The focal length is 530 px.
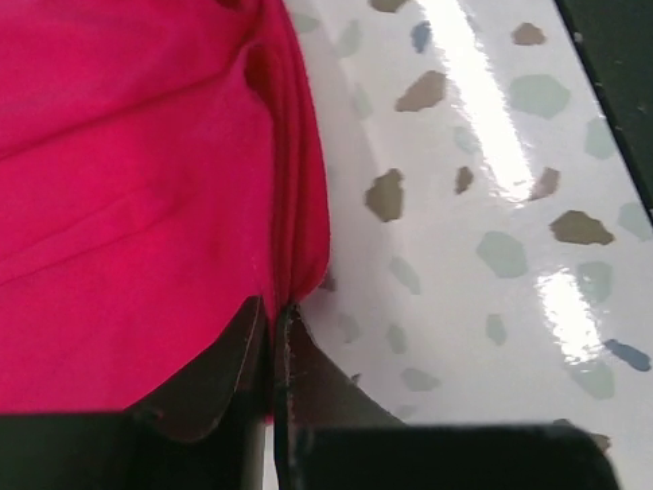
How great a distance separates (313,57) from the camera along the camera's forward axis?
0.201 metres

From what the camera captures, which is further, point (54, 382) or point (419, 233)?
point (54, 382)

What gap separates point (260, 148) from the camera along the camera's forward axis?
7.53 inches

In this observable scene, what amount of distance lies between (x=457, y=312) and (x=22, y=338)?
0.181 meters

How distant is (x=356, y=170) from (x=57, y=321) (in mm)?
140

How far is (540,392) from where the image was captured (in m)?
0.191

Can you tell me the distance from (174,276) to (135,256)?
1.9cm

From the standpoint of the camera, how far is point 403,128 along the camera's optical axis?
196mm

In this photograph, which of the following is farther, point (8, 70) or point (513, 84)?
point (8, 70)

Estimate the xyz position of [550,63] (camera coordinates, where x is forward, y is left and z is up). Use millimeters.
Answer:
(187, -80, 65)

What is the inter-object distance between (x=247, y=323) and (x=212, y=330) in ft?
0.300

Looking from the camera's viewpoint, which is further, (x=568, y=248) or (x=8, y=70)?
(x=8, y=70)

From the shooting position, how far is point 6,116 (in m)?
0.212

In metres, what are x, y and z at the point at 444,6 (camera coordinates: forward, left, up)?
(0.192, -0.044, 0.089)

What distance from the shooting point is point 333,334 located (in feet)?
0.665

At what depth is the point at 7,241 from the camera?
21.9cm

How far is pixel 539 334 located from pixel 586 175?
0.058 m

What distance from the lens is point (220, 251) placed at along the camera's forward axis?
0.205m

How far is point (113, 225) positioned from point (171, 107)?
5.4cm

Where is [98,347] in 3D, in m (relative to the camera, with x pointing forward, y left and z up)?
(0.215, 0.095, -0.043)

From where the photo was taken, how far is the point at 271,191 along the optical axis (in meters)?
0.187
